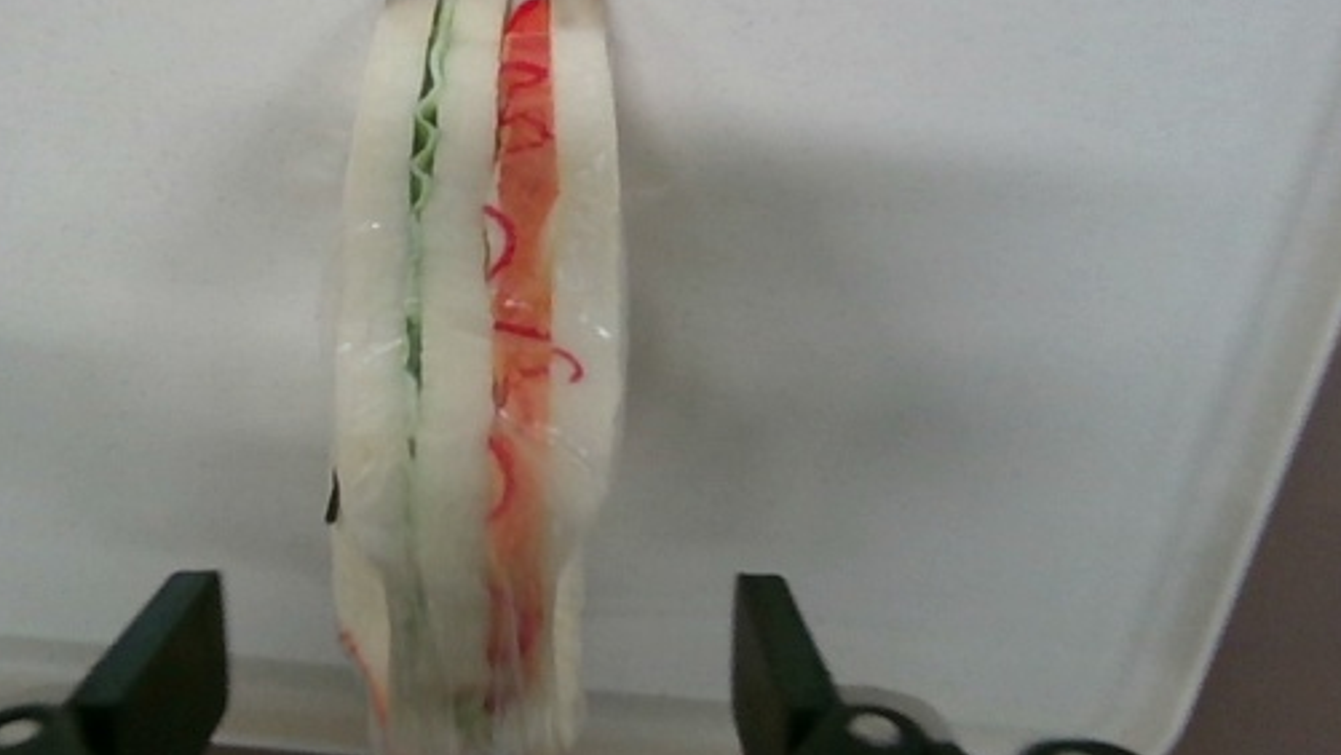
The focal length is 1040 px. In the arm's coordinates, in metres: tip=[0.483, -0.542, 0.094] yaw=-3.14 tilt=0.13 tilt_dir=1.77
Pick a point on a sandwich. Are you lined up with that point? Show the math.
Sandwich: at (477, 418)
Where the gripper would land: (487, 590)
Gap right in the picture ~ -0.001 m
Gap up in the picture ~ 0.027 m
Picture right, in the arm's axes = (cos(yaw), sin(yaw)) = (cos(-3.14), sin(-3.14)) = (-1.000, -0.002)
Picture up, in the arm's axes = (-sin(yaw), cos(yaw)) = (0.002, -1.000)
Move = gap right * picture right + gap up * picture up = -0.001 * (-1.000, -0.002) + 0.027 * (0.002, -1.000) = (0.001, -0.027) m
Goal = tip + move = (0.483, -0.542) + (0.001, -0.027) = (0.484, -0.569) m
Length of the move = sqrt(0.001**2 + (-0.027)**2) = 0.027 m
Lined up (within 0.02 m)? 0.027 >= 0.02, so no
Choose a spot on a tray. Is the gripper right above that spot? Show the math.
Tray: at (986, 17)
Where the gripper would land: (487, 590)
Gap right in the picture ~ 0.108 m
Gap up in the picture ~ 0.084 m
Picture right, in the arm's axes = (cos(yaw), sin(yaw)) = (cos(-3.14), sin(-3.14)) = (-1.000, -0.002)
Picture up, in the arm's axes = (-sin(yaw), cos(yaw)) = (0.002, -1.000)
Move = gap right * picture right + gap up * picture up = 0.108 * (-1.000, -0.002) + 0.084 * (0.002, -1.000) = (-0.108, -0.084) m
Goal = tip + move = (0.483, -0.542) + (-0.108, -0.084) = (0.375, -0.626) m
Length of the move = sqrt((-0.108)**2 + (-0.084)**2) = 0.137 m
Lined up (within 0.02 m)? 0.137 >= 0.02, so no
